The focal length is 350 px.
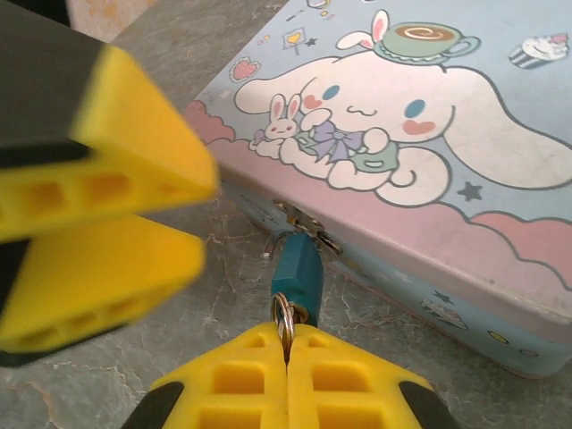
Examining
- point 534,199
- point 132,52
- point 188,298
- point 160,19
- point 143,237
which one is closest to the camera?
point 534,199

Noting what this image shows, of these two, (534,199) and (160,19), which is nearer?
(534,199)

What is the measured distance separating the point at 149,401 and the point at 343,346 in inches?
1.61

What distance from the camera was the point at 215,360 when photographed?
72 mm

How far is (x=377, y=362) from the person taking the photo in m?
0.071

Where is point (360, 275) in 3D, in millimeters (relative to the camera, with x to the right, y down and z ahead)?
(30, 27, 148)

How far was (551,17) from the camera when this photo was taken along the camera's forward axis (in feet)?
0.360

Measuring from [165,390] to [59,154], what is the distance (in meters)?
0.046

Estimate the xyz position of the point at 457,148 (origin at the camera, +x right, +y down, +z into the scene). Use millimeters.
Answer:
(47, -18, 98)

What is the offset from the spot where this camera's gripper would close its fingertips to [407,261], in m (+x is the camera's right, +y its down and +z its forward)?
(0.032, -0.022, 0.002)

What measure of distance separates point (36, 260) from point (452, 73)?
0.149 metres

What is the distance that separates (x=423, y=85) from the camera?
11.6 cm

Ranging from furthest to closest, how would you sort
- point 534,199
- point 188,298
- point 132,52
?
point 132,52 > point 188,298 > point 534,199

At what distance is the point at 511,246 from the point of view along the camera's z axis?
79 mm

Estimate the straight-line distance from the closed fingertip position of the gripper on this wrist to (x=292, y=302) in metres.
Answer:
0.011

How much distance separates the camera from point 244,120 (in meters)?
0.146

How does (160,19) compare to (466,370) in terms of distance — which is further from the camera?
(160,19)

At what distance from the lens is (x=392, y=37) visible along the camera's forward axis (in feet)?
0.447

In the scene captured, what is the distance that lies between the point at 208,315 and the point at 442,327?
0.118 m

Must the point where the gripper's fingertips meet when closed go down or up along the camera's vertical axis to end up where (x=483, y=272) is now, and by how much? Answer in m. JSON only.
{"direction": "up", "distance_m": 0.021}

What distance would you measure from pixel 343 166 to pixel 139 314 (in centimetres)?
8.7

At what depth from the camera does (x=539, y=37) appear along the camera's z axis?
0.352ft

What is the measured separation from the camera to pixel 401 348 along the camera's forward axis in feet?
0.474

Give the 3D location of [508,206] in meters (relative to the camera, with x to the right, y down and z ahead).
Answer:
(0.053, -0.001, 0.084)

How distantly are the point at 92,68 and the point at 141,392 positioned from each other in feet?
0.546

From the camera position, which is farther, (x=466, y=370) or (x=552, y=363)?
(x=466, y=370)

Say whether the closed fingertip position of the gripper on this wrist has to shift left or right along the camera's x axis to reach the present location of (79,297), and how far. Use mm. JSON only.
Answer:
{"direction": "left", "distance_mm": 66}
